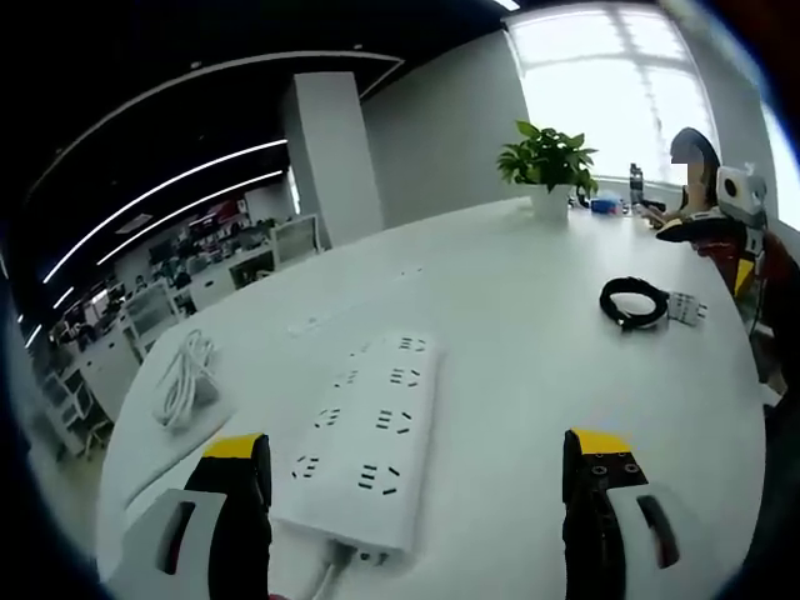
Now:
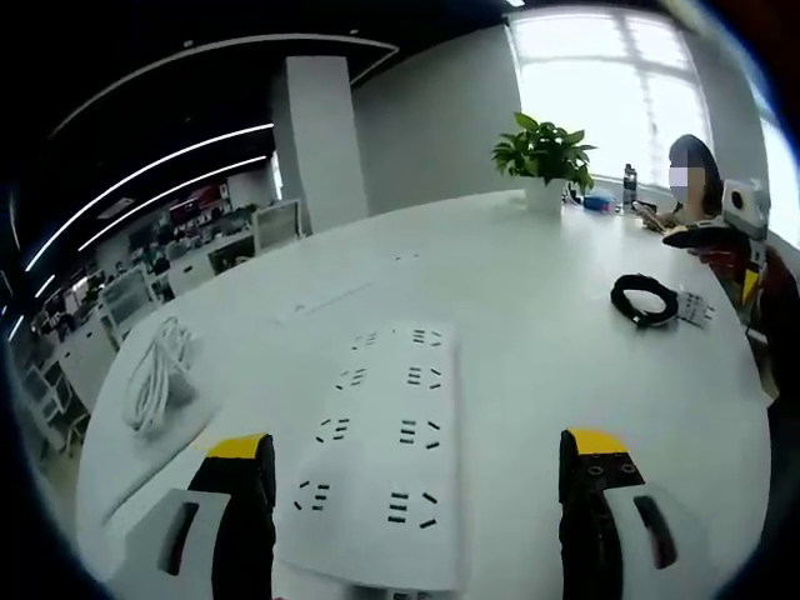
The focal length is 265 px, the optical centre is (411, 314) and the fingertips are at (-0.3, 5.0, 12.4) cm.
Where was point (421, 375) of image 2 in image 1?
[403, 375]
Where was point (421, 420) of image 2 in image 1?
[397, 411]
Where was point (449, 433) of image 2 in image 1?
[419, 422]
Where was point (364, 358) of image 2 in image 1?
[358, 362]
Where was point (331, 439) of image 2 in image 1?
[325, 424]
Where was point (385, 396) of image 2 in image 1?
[371, 392]
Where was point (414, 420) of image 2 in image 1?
[390, 411]
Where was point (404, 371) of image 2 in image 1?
[388, 372]
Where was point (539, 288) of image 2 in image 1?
[532, 295]
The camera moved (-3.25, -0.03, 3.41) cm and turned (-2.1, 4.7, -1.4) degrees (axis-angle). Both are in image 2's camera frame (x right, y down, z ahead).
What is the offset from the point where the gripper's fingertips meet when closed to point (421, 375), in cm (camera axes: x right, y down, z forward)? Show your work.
Same point in image 1: (403, 375)
Lens distortion: small
With the camera's turn undone = (403, 375) rotated by (2.1, -4.7, 1.4) degrees = (380, 365)
Disparity in x = 380 - 421 = -41 px
Pixels from centre = 380 - 411 = -31 px
Depth = (focal length * move right - pixels from centre * move ahead) / disparity = (265 * (-3.25) - (-31) * 3.41) / (-41) = (-861.25 - (-105.71)) / (-41) = -755.54 / (-41) = 18.4 cm
Right of the camera = (x - centre x) * depth / focal length = (421 - 411) * 18.4 / 265 = 0.7 cm
Down from the camera = (y - centre y) * depth / focal length = (375 - 314) * 18.4 / 265 = 4.2 cm
Offset = (right, down, depth) - fingertips = (0.7, 4.2, 18.4) - (-0.3, 5.0, 12.4) = (1.0, -0.8, 6.0) cm
Between the fingers? no
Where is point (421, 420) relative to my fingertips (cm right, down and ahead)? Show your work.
Same point in image 1: (397, 411)
Lens distortion: small
With the camera's turn undone = (397, 411) rotated by (2.1, -4.7, 1.4) degrees = (373, 400)
Disparity in x = 373 - 421 = -48 px
Pixels from centre = 373 - 411 = -38 px
Depth = (focal length * move right - pixels from centre * move ahead) / disparity = (265 * (-3.25) - (-38) * 3.41) / (-48) = (-861.25 - (-129.58)) / (-48) = -731.67 / (-48) = 15.2 cm
Right of the camera ≈ 0.6 cm
Down from the camera ≈ 6.4 cm
Offset = (right, down, depth) - fingertips = (0.6, 6.4, 15.2) - (-0.3, 5.0, 12.4) = (0.9, 1.4, 2.8) cm
Between the fingers? no
